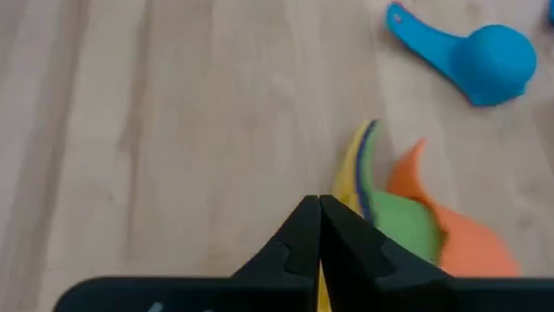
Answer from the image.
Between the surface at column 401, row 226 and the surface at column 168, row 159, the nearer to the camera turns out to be the surface at column 401, row 226.
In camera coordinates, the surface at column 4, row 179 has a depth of 21.5 centimetres.
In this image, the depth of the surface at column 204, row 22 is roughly 27.3 centimetres.
